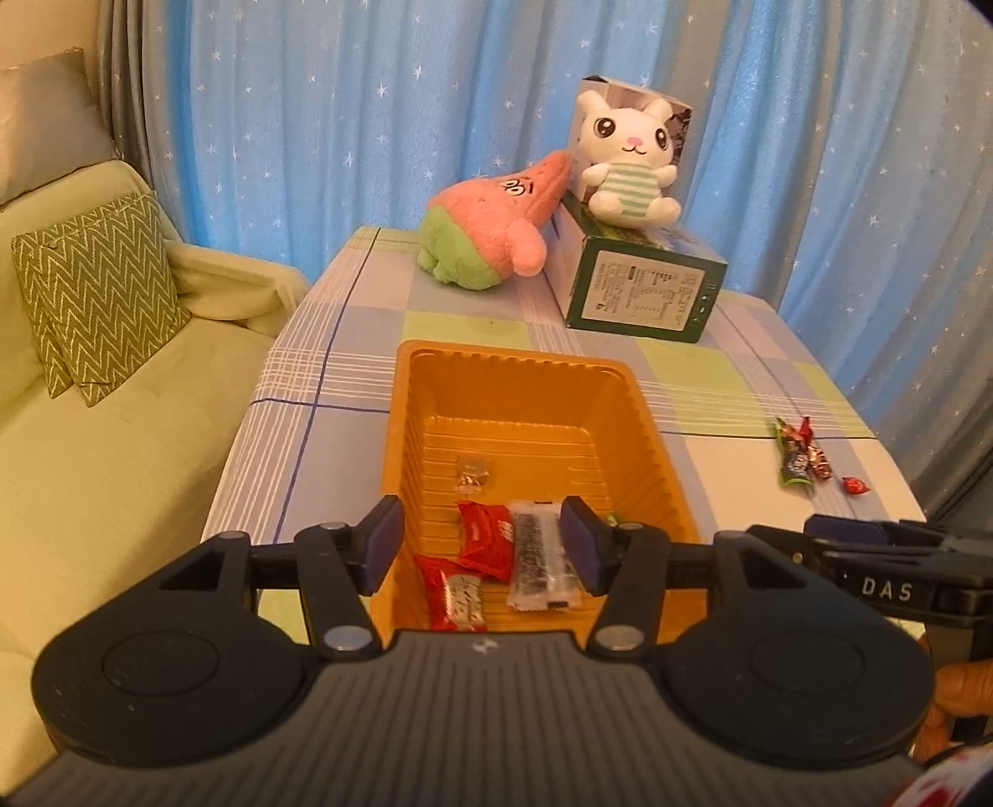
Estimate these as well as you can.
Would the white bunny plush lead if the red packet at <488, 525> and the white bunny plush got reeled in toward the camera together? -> no
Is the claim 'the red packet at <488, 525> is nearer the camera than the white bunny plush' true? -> yes
